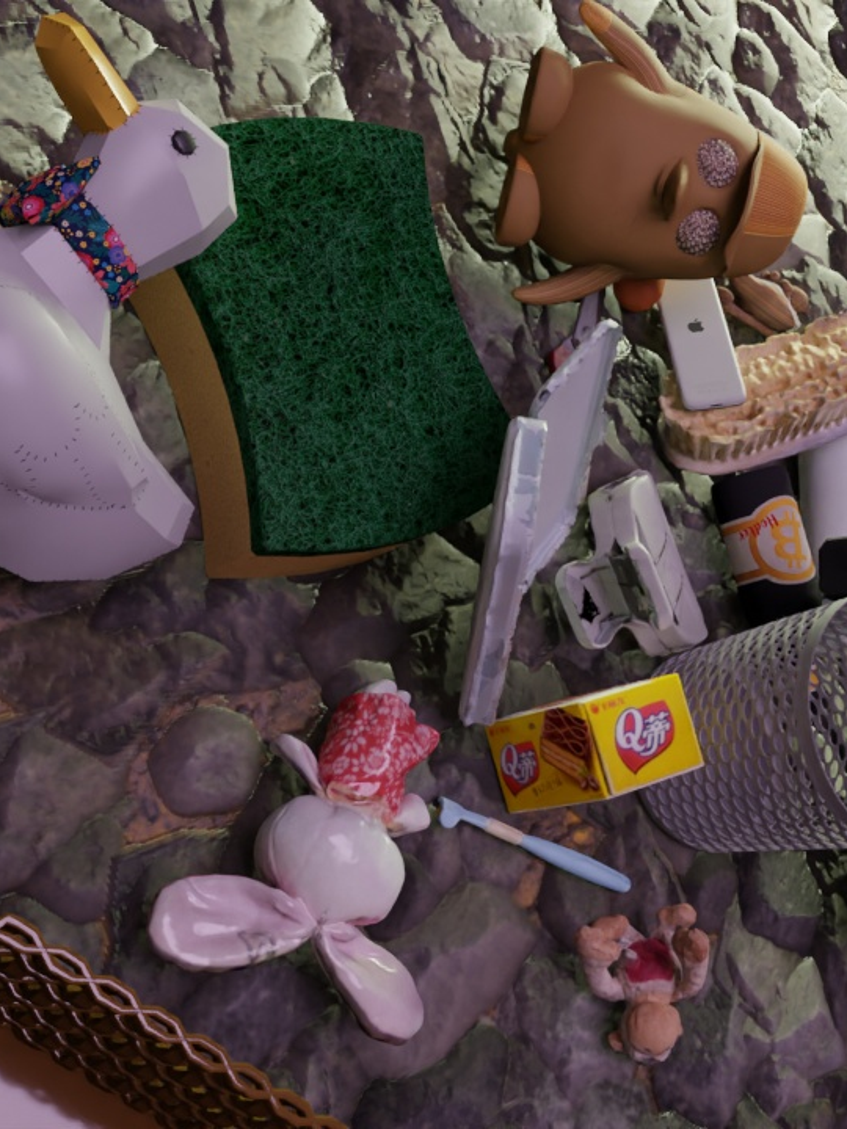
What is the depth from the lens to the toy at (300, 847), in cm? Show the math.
Opposite edges: (387, 680), (387, 1043)
True size across the line of sight: about 19.7 cm
Size in pixels = 1043 - 680 = 363 px
Focal length: about 1440 px
Distance = focal length * true size / size in pixels = 1440 * 19.7 / 363 = 78.1 cm
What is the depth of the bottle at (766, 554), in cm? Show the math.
Opposite edges: (744, 471), (783, 618)
True size across the line of sight: about 11.2 cm
Size in pixels = sqrt((783 - 744)^2 + (618 - 471)^2) = 152 px
Distance = focal length * true size / size in pixels = 1440 * 11.2 / 152 = 106.1 cm
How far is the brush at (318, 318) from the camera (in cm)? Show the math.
Opposite edges: (245, 121), (370, 559)
True size across the line of sight: about 26.6 cm
Size in pixels = sqrt((370 - 245)^2 + (559 - 121)^2) = 455 px
Distance = focal length * true size / size in pixels = 1440 * 26.6 / 455 = 84.2 cm
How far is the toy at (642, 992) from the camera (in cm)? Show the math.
Opposite edges: (663, 908), (662, 1060)
True size across the line of sight: about 9.6 cm
Size in pixels = sqrt((663 - 662)^2 + (1060 - 908)^2) = 152 px
Distance = focal length * true size / size in pixels = 1440 * 9.6 / 152 = 90.9 cm
